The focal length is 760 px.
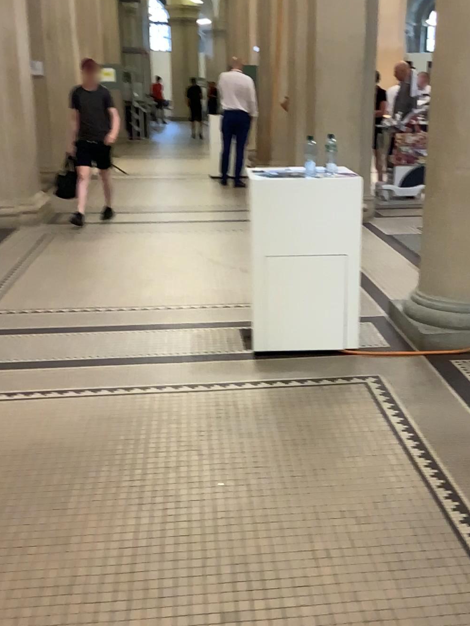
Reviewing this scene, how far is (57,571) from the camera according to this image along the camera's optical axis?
7.80 ft

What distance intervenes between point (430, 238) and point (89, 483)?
8.04 feet

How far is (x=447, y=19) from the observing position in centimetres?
389

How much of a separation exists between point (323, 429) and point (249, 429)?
32cm

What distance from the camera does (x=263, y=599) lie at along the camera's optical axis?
2.23 m

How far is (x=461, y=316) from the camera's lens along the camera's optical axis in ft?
14.0

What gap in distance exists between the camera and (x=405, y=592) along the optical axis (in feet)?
7.34

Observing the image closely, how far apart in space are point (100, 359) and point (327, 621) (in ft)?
7.53

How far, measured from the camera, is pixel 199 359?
4.11 metres

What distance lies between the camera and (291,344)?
4.18 meters

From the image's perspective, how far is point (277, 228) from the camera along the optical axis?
4023mm

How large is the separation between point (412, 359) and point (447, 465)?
1.21 metres

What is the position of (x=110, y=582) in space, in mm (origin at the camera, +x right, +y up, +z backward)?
(-371, -807, -2320)

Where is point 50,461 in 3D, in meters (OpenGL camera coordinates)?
(-0.73, -0.59, -3.05)

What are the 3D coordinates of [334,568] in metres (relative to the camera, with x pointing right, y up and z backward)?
(0.31, -0.79, -2.36)

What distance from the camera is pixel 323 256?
4.06 metres
